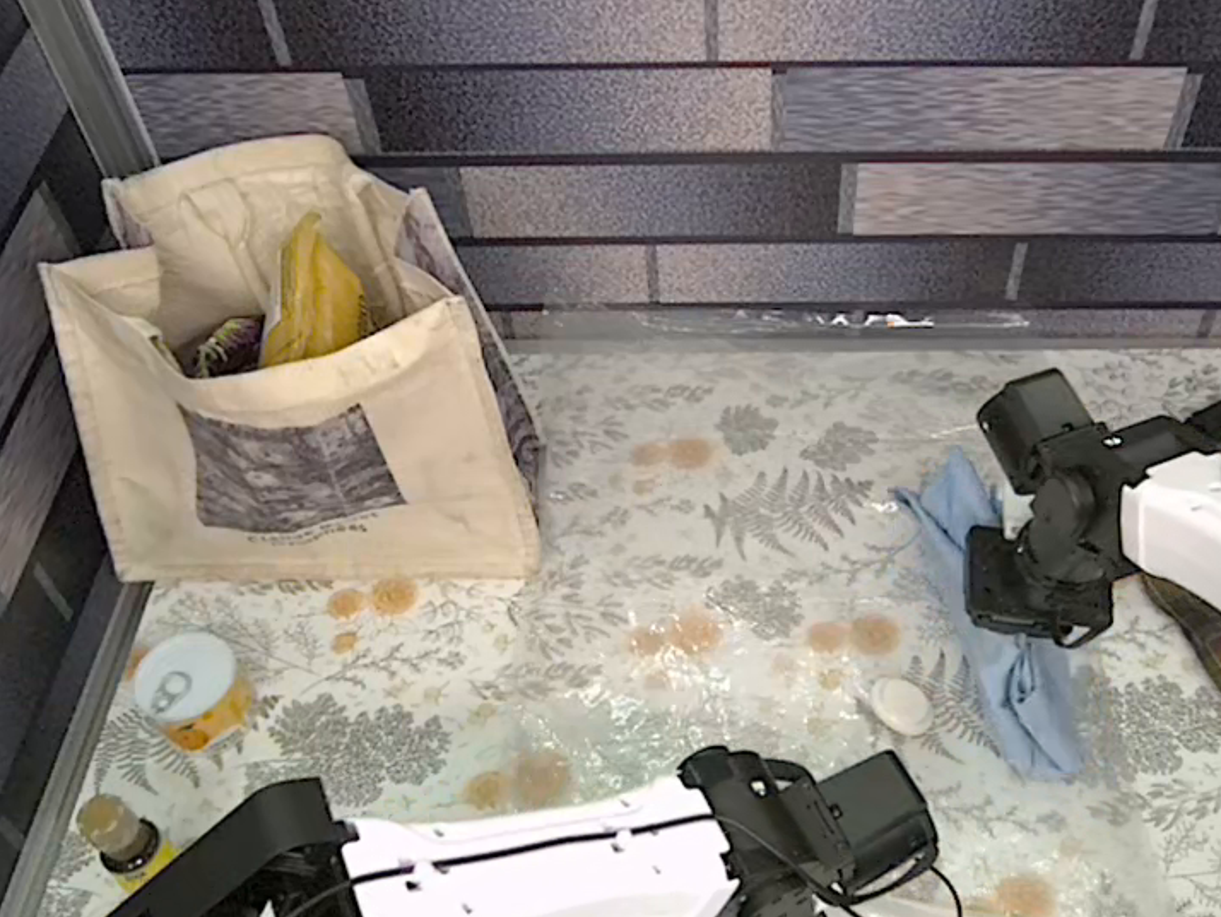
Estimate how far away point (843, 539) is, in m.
1.090
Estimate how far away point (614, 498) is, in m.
1.121
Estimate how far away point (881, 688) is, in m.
0.970
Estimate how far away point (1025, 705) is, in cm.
87.4
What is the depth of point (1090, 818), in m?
0.930
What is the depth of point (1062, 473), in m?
0.711
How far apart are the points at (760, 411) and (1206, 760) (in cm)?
49.7
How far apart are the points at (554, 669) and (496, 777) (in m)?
0.103
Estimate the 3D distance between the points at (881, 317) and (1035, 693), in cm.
49.6
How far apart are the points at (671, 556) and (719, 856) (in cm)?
53.1
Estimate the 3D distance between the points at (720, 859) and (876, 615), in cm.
49.7
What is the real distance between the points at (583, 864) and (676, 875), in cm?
5.5
